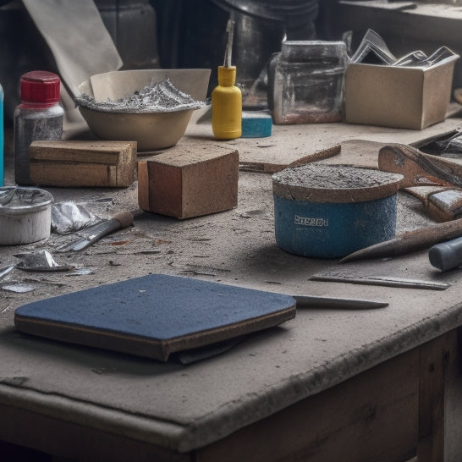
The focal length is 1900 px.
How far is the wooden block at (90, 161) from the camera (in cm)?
380.5
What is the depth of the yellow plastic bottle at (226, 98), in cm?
450.5
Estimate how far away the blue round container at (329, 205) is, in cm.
308.7
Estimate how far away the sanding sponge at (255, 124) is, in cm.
455.4
